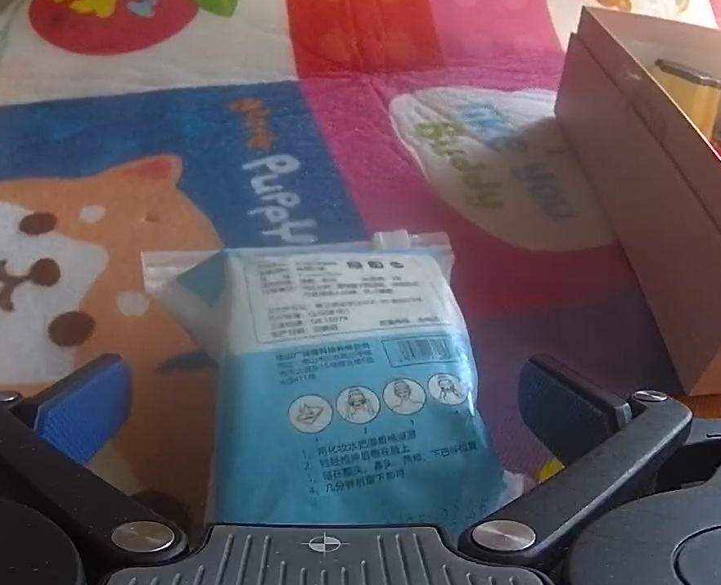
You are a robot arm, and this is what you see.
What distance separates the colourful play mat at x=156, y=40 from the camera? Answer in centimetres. 31.9
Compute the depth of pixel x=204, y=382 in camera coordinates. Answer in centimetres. 18.7
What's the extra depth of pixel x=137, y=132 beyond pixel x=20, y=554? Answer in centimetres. 23.2
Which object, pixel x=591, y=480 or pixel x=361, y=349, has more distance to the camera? pixel x=361, y=349
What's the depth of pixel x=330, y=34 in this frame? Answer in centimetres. 35.1
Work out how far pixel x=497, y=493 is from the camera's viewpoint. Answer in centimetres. 13.0
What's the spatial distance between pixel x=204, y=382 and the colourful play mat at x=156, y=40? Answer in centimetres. 22.9
